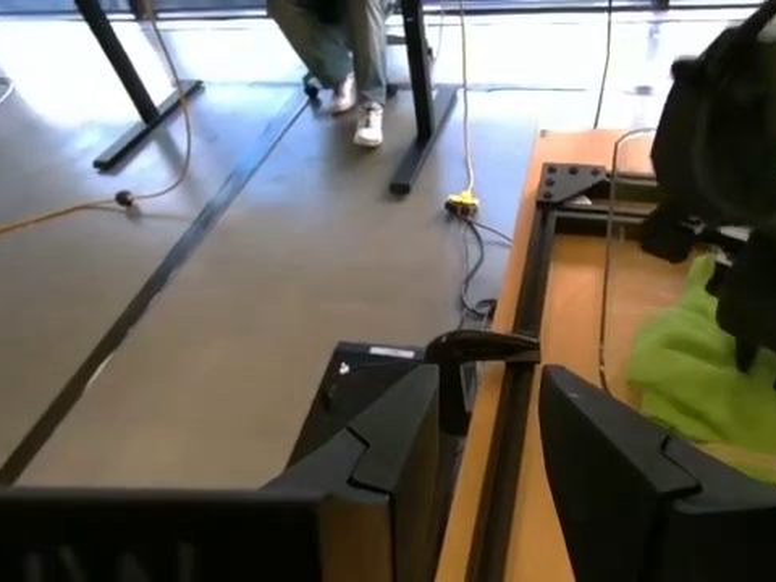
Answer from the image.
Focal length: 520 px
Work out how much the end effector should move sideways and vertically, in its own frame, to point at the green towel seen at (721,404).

16.3 cm to the right, 11.7 cm down

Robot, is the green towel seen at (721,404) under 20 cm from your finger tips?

No

